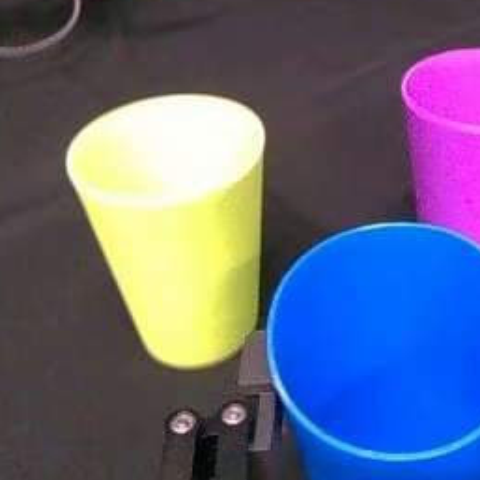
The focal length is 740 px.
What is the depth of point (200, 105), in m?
0.262
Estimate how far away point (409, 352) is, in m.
0.192
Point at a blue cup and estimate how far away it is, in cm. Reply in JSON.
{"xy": [398, 337], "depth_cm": 19.0}
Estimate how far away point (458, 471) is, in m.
0.148
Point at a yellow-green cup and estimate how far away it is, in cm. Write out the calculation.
Location: (165, 172)
Endpoints: (165, 96), (165, 363)
Size in the image = 363 - 96 = 267 px
Real size ≈ 9.5 cm
Distance from the camera = focal length × real size / size in the image = 740 × 9.5 / 267 = 26.3 cm
